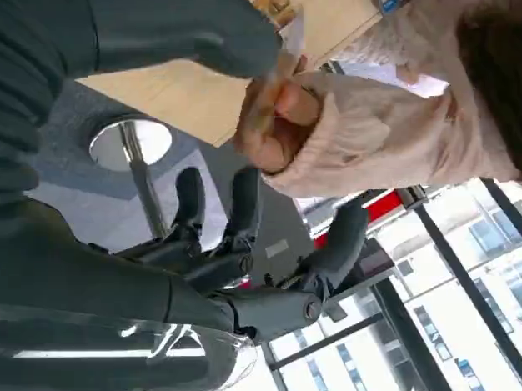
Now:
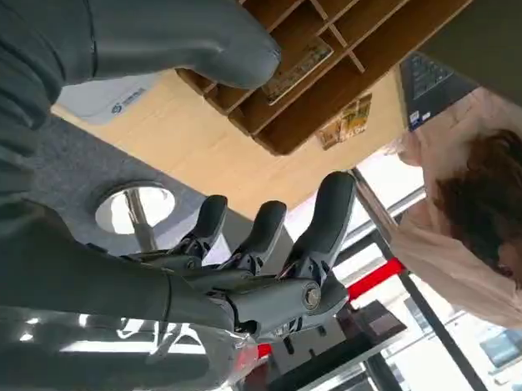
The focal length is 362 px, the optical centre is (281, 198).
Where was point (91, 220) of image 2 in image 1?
[85, 155]
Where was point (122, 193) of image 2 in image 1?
[116, 126]
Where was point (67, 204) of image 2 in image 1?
[60, 139]
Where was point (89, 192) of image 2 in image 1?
[80, 124]
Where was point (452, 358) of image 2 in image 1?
[473, 303]
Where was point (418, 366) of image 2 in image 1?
[436, 309]
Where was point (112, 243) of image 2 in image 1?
[112, 180]
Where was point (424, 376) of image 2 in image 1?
[442, 319]
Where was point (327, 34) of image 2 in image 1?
out of view
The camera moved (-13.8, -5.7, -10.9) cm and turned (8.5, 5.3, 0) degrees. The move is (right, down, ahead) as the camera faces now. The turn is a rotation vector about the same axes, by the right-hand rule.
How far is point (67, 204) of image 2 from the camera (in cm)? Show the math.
In image 1: (60, 139)
Lens distortion: small
Corrected for the turn = (60, 139) rotated by (-8.5, -5.3, 0) degrees = (15, 191)
Parallax in x = 15 - 67 = -52 px
Pixels from centre = 15 - 281 = -266 px
Depth = (focal length * move right - pixels from centre * move ahead) / parallax = (362 * (-13.8) - (-266) * (-10.9)) / (-52) = (-4995.6 - 2899.4) / (-52) = -7895 / (-52) = 151.8 cm
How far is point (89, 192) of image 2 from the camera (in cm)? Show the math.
In image 1: (80, 124)
Lens distortion: small
Corrected for the turn = (80, 124) rotated by (-8.5, -5.3, 0) degrees = (38, 176)
Parallax in x = 38 - 89 = -51 px
Pixels from centre = 38 - 281 = -243 px
Depth = (focal length * move right - pixels from centre * move ahead) / parallax = (362 * (-13.8) - (-243) * (-10.9)) / (-51) = (-4995.6 - 2648.7) / (-51) = -7644.3 / (-51) = 149.9 cm
